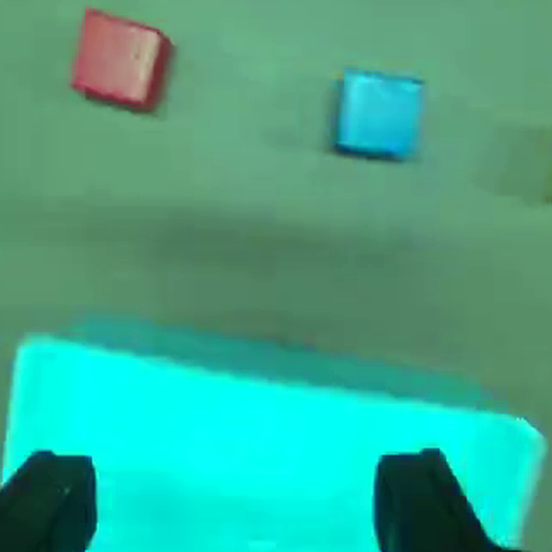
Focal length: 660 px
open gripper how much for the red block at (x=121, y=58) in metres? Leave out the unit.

0.061

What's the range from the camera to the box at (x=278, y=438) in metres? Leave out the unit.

0.504

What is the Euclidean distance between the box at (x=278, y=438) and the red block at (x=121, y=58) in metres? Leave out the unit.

0.295

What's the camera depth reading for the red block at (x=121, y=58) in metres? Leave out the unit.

0.410

